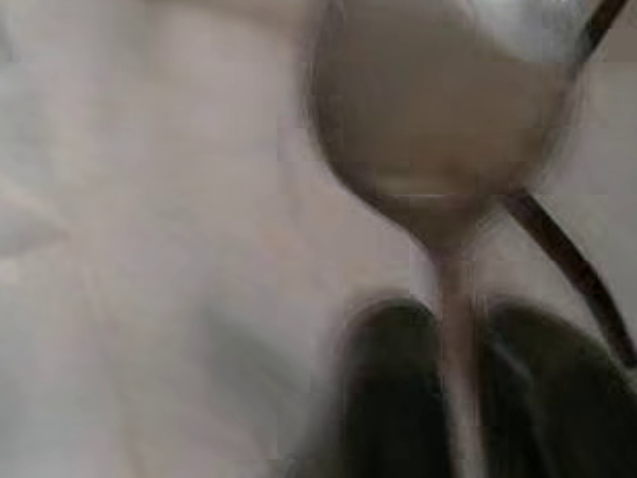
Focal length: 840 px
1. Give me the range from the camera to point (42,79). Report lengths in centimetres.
Approx. 76.0 centimetres
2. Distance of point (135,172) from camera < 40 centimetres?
No
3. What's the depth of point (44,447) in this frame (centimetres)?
Approx. 64.5 centimetres
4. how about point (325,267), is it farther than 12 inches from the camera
Yes
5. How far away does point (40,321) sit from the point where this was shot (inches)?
Approx. 26.8 inches
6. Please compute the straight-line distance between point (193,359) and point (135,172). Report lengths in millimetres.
Approx. 176 millimetres
